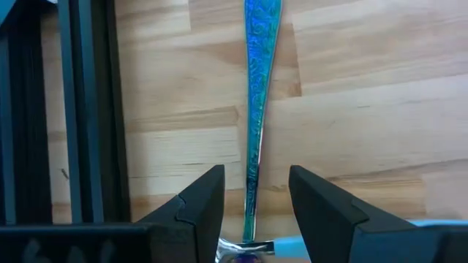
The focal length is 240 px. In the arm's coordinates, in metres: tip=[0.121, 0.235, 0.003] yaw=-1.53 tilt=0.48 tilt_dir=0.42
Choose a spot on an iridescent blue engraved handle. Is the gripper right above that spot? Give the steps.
Iridescent blue engraved handle: pixel (259, 11)
Where the gripper would land: (260, 173)
Gap right in the picture ≈ 0.000 m
Gap up in the picture ≈ 0.083 m
Picture right, in the arm's axes = (cos(yaw), sin(yaw)) = (cos(-1.53), sin(-1.53)) = (0.041, -0.999)
Picture up, in the arm's axes = (-sin(yaw), cos(yaw)) = (0.999, 0.041)
Move = gap right * picture right + gap up * picture up = 0.000 * (0.041, -0.999) + 0.083 * (0.999, 0.041) = (0.083, 0.003) m
Target = tip + move = (0.121, 0.235) + (0.083, 0.003) = (0.204, 0.238) m
Length of the move = sqrt(0.083^2 + 0.003^2) = 0.083 m
Lined up (within 0.02 m)? 0.083 >= 0.02, so no
